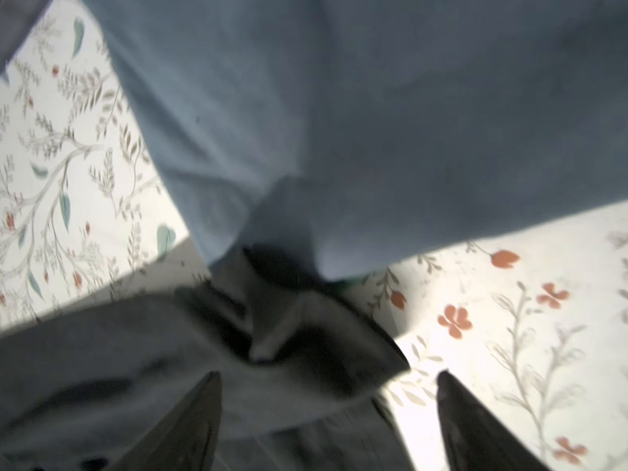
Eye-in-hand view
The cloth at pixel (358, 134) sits 9.3 cm from the gripper's fingertips.
